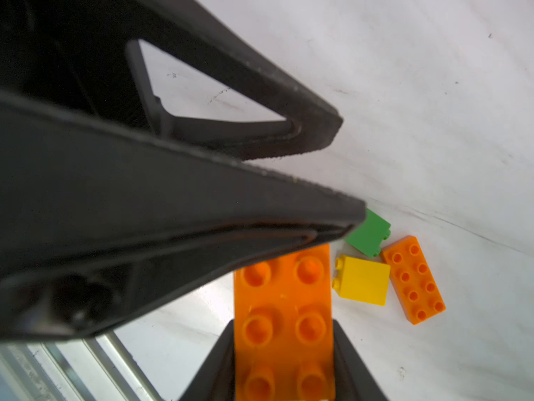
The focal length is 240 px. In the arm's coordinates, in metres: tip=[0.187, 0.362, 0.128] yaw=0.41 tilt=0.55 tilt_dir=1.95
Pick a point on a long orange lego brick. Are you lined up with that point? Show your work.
Long orange lego brick: at (283, 293)
Where the gripper would land: (283, 337)
Offset right in the picture: about -0.001 m
Offset up in the picture: about 0.021 m
Picture right, in the arm's axes = (cos(yaw), sin(yaw)) = (cos(0.41), sin(0.41)) = (0.917, 0.399)
Picture up, in the arm's axes = (-sin(yaw), cos(yaw)) = (-0.399, 0.917)
Move = offset right * picture right + offset up * picture up = -0.001 * (0.917, 0.399) + 0.021 * (-0.399, 0.917) = (-0.009, 0.019) m
Goal = tip + move = (0.187, 0.362) + (-0.009, 0.019) = (0.178, 0.381) m
Distance to move = sqrt((-0.009)^2 + 0.019^2) = 0.021 m
Lined up (within 0.02 m)? 0.021 >= 0.02, so no
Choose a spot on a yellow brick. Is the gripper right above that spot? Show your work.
Yellow brick: at (363, 280)
Where the gripper would land: (283, 337)
Offset right in the picture: about 0.068 m
Offset up in the picture: about 0.000 m
Picture right, in the arm's axes = (cos(yaw), sin(yaw)) = (cos(0.41), sin(0.41)) = (0.917, 0.399)
Picture up, in the arm's axes = (-sin(yaw), cos(yaw)) = (-0.399, 0.917)
Move = offset right * picture right + offset up * picture up = 0.068 * (0.917, 0.399) + 0.000 * (-0.399, 0.917) = (0.062, 0.027) m
Goal = tip + move = (0.187, 0.362) + (0.062, 0.027) = (0.249, 0.389) m
Distance to move = sqrt(0.062^2 + 0.027^2) = 0.068 m
Lined up (within 0.02 m)? 0.068 >= 0.02, so no
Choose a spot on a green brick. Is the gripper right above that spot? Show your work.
Green brick: at (368, 234)
Where the gripper would land: (283, 337)
Offset right in the picture: about 0.072 m
Offset up in the picture: about 0.035 m
Picture right, in the arm's axes = (cos(yaw), sin(yaw)) = (cos(0.41), sin(0.41)) = (0.917, 0.399)
Picture up, in the arm's axes = (-sin(yaw), cos(yaw)) = (-0.399, 0.917)
Move = offset right * picture right + offset up * picture up = 0.072 * (0.917, 0.399) + 0.035 * (-0.399, 0.917) = (0.052, 0.061) m
Goal = tip + move = (0.187, 0.362) + (0.052, 0.061) = (0.239, 0.423) m
Distance to move = sqrt(0.052^2 + 0.061^2) = 0.080 m
Lined up (within 0.02 m)? 0.080 >= 0.02, so no
